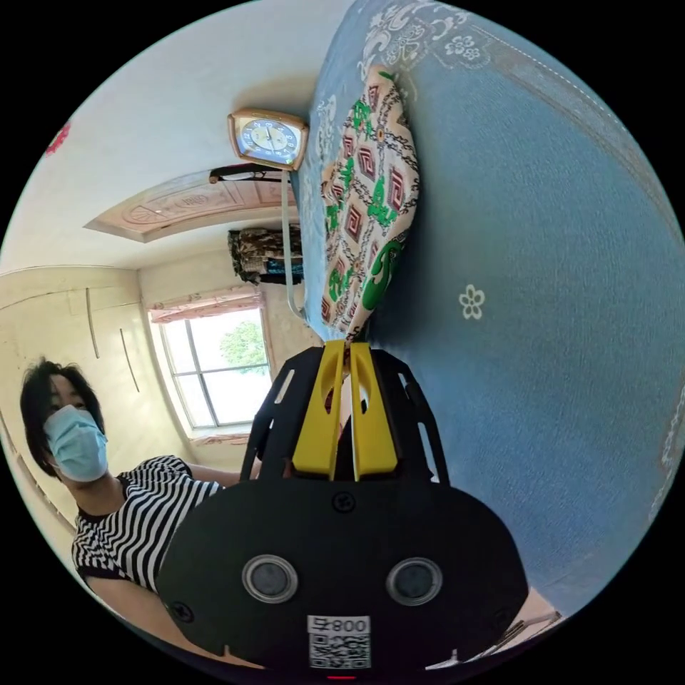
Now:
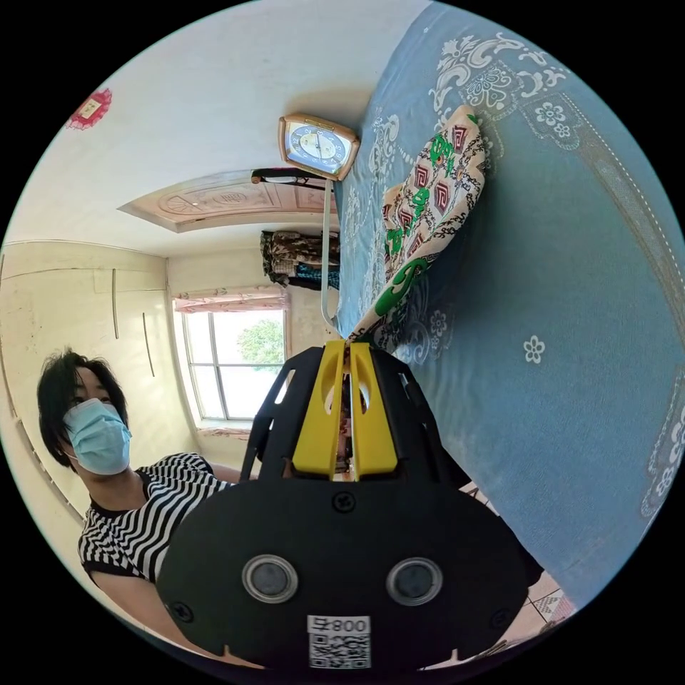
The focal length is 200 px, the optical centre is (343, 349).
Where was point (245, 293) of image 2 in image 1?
[219, 296]
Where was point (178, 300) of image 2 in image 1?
[153, 311]
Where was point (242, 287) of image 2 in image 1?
[216, 290]
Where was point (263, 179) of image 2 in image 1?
[221, 178]
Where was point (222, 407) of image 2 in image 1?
[211, 414]
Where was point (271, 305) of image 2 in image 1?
[246, 304]
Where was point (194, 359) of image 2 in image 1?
[177, 370]
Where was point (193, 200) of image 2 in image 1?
[155, 208]
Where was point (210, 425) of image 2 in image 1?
[201, 434]
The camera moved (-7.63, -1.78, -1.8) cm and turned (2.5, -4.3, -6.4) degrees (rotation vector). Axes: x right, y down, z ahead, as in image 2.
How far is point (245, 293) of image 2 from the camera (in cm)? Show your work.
Match in image 1: (219, 296)
Lens distortion: too large to triangulate
Depth by eye ≈ 334.1 cm
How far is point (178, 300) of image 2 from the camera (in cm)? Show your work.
Match in image 1: (153, 311)
Lens distortion: too large to triangulate
Depth by eye ≈ 308.2 cm
